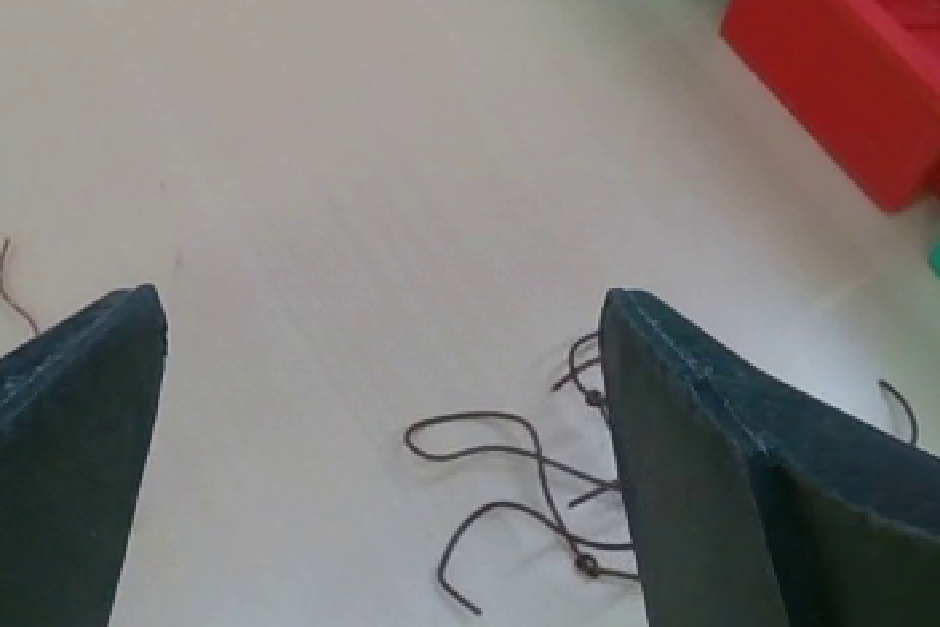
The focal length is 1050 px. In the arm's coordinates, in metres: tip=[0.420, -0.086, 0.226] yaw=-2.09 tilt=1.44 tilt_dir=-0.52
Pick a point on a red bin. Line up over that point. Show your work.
Red bin: at (837, 86)
Where the gripper would land: (434, 591)
Offset right in the picture: about 0.146 m
Offset up in the picture: about 0.160 m
Picture right, in the arm's axes = (cos(yaw), sin(yaw)) = (cos(-2.09), sin(-2.09)) = (-0.496, -0.868)
Picture up, in the arm's axes = (-sin(yaw), cos(yaw)) = (0.868, -0.496)
Move = offset right * picture right + offset up * picture up = 0.146 * (-0.496, -0.868) + 0.160 * (0.868, -0.496) = (0.066, -0.206) m
New position = tip + move = (0.420, -0.086) + (0.066, -0.206) = (0.486, -0.292) m
Length of the move = sqrt(0.066^2 + (-0.206)^2) = 0.216 m
Lined up already (within 0.02 m)? 0.216 >= 0.02, so no
